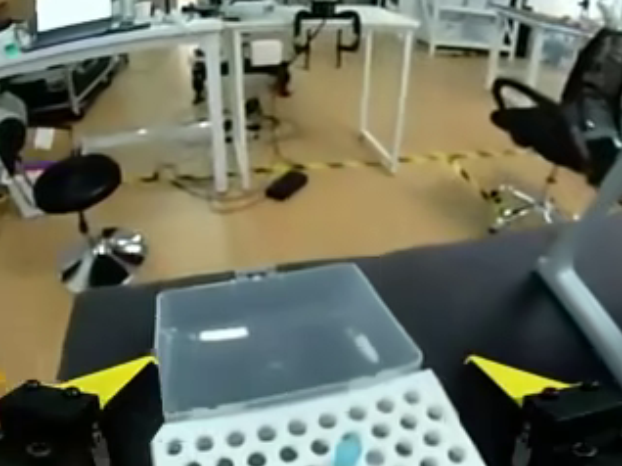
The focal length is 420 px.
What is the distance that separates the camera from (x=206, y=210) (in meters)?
1.707

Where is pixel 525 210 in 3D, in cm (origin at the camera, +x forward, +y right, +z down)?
(169.9, 96.4, -9.2)

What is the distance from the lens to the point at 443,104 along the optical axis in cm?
279.9

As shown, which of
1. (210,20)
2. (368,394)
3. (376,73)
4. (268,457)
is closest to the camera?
(268,457)

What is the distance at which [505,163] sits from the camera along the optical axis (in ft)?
6.987

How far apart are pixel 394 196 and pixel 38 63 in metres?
1.582

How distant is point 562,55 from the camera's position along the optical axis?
3896 millimetres

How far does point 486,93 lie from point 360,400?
347.8 cm

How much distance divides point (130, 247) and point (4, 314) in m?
0.563

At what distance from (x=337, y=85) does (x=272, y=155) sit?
4.061ft

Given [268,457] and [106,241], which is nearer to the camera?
[268,457]

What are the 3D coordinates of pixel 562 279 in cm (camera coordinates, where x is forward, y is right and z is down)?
(30.5, 21.2, 4.1)

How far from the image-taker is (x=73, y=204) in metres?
1.110

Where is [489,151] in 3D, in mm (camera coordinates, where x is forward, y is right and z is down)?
(2235, 1044, -463)

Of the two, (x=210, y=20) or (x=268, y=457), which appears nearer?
(x=268, y=457)

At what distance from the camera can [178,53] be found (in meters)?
3.763

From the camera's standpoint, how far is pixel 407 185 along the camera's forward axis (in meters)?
1.907

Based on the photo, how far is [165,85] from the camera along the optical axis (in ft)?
9.867

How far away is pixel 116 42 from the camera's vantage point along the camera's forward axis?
125.0cm

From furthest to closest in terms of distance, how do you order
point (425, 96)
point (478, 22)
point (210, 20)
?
1. point (478, 22)
2. point (425, 96)
3. point (210, 20)

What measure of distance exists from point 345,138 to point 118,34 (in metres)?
1.360

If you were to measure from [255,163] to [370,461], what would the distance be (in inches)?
76.72

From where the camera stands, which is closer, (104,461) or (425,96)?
(104,461)
